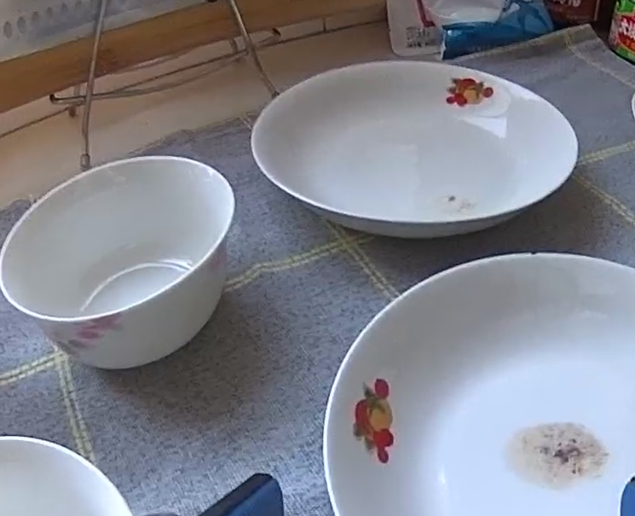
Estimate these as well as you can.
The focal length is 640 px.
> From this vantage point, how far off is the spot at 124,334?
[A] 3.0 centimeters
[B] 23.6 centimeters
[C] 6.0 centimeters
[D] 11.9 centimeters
[B] 23.6 centimeters
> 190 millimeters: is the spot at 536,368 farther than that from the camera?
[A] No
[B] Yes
[B] Yes
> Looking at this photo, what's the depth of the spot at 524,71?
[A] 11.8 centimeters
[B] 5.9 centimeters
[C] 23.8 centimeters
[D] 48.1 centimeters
[D] 48.1 centimeters
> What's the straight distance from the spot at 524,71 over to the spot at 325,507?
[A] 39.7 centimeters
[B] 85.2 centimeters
[A] 39.7 centimeters
